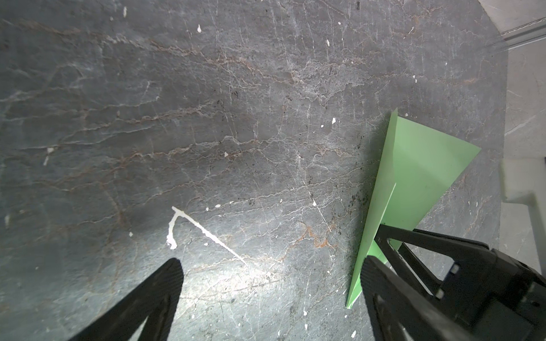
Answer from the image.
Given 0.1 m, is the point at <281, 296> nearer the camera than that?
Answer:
no
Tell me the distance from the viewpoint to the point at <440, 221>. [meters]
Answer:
It's roughly 0.312 m from the lens.
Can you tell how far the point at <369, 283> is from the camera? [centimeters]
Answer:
It's 8.8 cm away.
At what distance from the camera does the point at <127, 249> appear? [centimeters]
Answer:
The camera is 11.0 cm from the point at <127, 249>.
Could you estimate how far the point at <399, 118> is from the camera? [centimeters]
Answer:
I'd say 22.9 cm.
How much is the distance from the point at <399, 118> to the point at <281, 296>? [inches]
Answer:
The distance is about 8.8 in.
